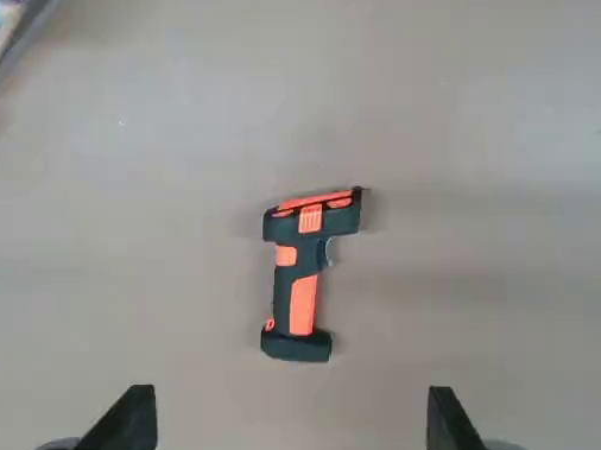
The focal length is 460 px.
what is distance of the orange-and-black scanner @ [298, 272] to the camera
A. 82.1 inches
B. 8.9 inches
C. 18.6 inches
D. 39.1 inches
C
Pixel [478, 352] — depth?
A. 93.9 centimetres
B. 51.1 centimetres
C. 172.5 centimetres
B
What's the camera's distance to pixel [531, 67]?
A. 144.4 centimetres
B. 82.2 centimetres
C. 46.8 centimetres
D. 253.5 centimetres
C
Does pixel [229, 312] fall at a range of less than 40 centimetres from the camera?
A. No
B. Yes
A
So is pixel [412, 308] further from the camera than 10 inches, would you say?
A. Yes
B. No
A
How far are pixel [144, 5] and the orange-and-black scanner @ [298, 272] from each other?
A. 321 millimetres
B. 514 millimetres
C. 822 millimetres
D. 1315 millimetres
A
